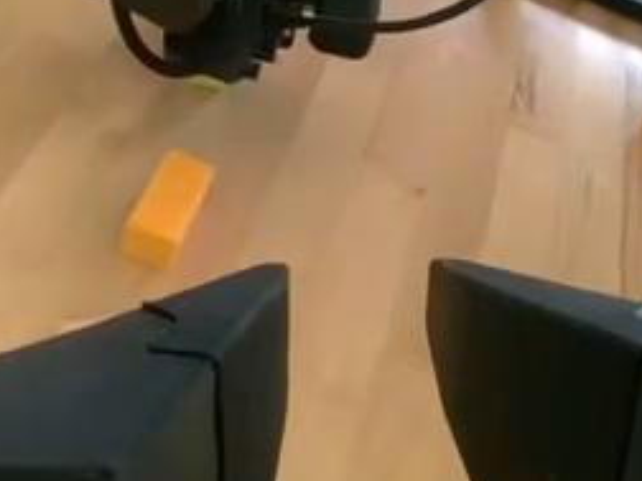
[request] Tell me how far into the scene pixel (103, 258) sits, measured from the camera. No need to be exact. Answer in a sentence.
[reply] Relative to the camera, pixel (103, 258) sits at a depth of 0.46 meters.
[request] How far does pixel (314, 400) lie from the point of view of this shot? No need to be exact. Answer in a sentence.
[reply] From the lens, pixel (314, 400) is about 0.45 meters away.
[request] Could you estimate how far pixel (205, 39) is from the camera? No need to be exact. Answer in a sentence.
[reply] Along the camera's viewing axis, pixel (205, 39) is 0.43 meters out.
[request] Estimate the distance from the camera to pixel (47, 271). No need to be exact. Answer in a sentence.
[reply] By my estimate, pixel (47, 271) is 0.44 meters from the camera.
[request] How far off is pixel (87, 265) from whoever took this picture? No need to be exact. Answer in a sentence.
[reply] The distance from the camera to pixel (87, 265) is 0.45 meters.
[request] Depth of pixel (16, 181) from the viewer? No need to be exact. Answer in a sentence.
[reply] The depth of pixel (16, 181) is 0.47 meters.
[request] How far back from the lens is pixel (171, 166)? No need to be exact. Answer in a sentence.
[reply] The photo places pixel (171, 166) at a depth of 0.47 meters.
